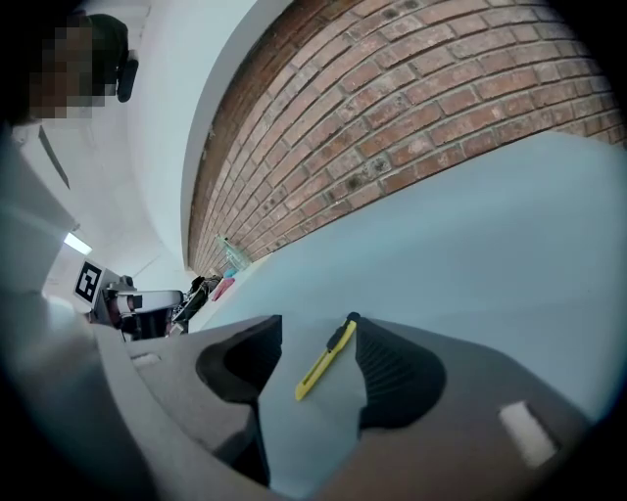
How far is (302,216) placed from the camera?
0.594 m

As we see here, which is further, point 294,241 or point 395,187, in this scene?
point 294,241

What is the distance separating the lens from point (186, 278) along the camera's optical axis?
9.097ft

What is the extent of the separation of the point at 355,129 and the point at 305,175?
21.8 centimetres

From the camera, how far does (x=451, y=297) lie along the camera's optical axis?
10.2cm

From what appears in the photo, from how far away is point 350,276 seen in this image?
0.227 meters

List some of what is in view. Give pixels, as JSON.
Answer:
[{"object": "utility knife", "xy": [326, 357]}]

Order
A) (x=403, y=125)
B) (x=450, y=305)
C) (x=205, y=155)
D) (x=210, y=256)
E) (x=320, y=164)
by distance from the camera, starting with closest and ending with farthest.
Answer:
(x=450, y=305) → (x=403, y=125) → (x=320, y=164) → (x=205, y=155) → (x=210, y=256)

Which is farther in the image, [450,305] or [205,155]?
[205,155]

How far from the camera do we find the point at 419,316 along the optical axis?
0.111 m

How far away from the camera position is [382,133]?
12.31 inches

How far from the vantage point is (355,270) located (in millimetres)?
231

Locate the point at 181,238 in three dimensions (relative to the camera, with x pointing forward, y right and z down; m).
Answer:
(1.287, -1.467, -0.114)

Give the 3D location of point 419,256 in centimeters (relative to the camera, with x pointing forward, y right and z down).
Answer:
(16.5, 12.8, 1.0)

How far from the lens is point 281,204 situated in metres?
0.601

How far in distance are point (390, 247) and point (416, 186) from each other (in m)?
0.243

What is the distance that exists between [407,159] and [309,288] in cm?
40.3

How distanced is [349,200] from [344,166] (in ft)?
0.351
